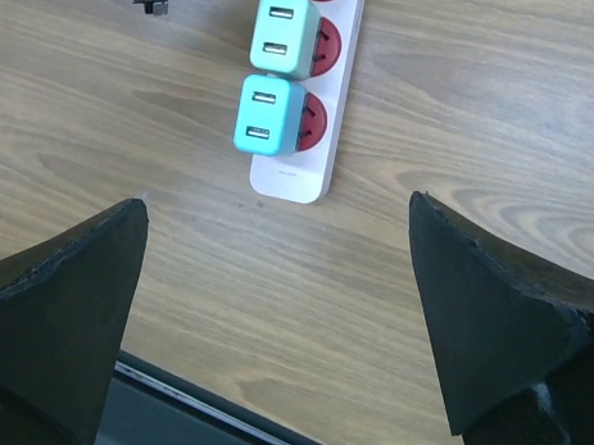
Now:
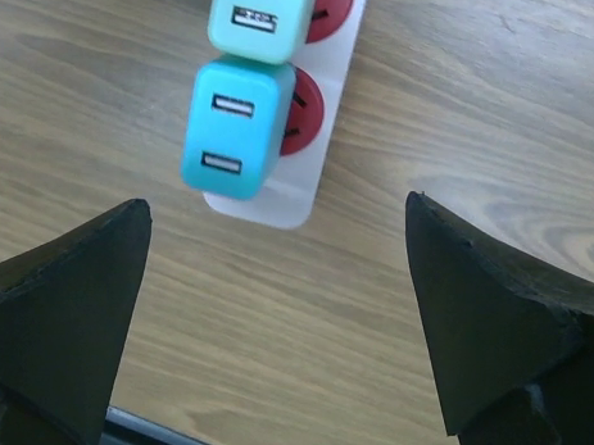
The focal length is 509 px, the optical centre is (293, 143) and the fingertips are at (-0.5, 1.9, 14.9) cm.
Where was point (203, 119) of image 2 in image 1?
[247, 107]
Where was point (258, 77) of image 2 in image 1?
[278, 80]
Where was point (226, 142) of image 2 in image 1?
[260, 120]
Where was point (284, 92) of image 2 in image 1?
[296, 96]
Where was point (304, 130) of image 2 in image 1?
[314, 132]
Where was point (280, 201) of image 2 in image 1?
[299, 183]
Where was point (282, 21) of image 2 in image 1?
[290, 48]
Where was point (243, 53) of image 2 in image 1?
[269, 67]
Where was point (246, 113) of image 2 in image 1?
[271, 102]
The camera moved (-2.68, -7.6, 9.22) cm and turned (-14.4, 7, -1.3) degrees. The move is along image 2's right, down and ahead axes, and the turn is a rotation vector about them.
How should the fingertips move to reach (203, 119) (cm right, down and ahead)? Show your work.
In image 1: (247, 107)
Lens distortion: small
Without the rotation = (247, 107) rotated by (14.4, -7, 1.3) degrees = (181, -31)
Disparity in y = -31 - 119 = -150 px
Pixels from centre = -31 - 143 = -174 px
Depth = (focal length × move down - pixels from centre × move ahead) / disparity = (509 × (-7.6) - (-174) × 9.22) / (-150) = (-3868.4 - (-1604.28)) / (-150) = -2264.12 / (-150) = 15.1 cm
Right of the camera = (x - centre x) × depth / focal length = (203 - 293) × 15.1 / 509 = -2.7 cm
Down from the camera = (y - centre y) × depth / focal length = (119 - 143) × 15.1 / 509 = -0.7 cm
From the fingertips = (right, down, depth) - fingertips = (-2.7, -0.7, 15.1) - (-0.5, 1.9, 14.9) = (-2.2, -2.6, 0.2) cm
Is that point where the fingertips would close? no
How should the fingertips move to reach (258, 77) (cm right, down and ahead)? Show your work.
In image 1: (278, 80)
Lens distortion: small
Without the rotation = (278, 80) rotated by (14.4, -7, 1.3) degrees = (215, -60)
Disparity in y = -60 - 77 = -137 px
Pixels from centre = -60 - 143 = -203 px
Depth = (focal length × move down - pixels from centre × move ahead) / disparity = (509 × (-7.6) - (-203) × 9.22) / (-137) = (-3868.4 - (-1871.66)) / (-137) = -1996.74 / (-137) = 14.6 cm
Right of the camera = (x - centre x) × depth / focal length = (258 - 293) × 14.6 / 509 = -1.0 cm
Down from the camera = (y - centre y) × depth / focal length = (77 - 143) × 14.6 / 509 = -1.9 cm
From the fingertips = (right, down, depth) - fingertips = (-1.0, -1.9, 14.6) - (-0.5, 1.9, 14.9) = (-0.5, -3.8, -0.3) cm
Is that point where the fingertips would close? no
